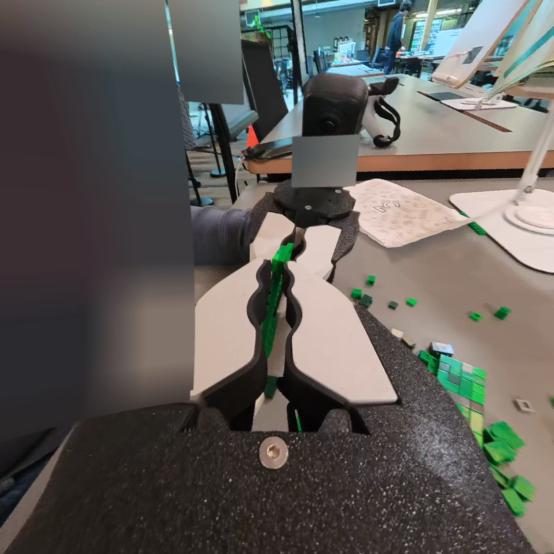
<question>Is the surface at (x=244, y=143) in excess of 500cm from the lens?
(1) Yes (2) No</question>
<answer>2</answer>
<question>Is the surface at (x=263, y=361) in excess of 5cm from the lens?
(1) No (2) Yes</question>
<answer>2</answer>
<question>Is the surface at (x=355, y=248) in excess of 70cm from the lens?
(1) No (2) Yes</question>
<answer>1</answer>
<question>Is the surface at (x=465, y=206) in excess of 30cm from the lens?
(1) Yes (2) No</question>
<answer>1</answer>
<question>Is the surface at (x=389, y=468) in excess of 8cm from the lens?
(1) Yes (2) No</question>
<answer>2</answer>
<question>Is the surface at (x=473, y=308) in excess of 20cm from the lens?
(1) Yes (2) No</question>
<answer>1</answer>
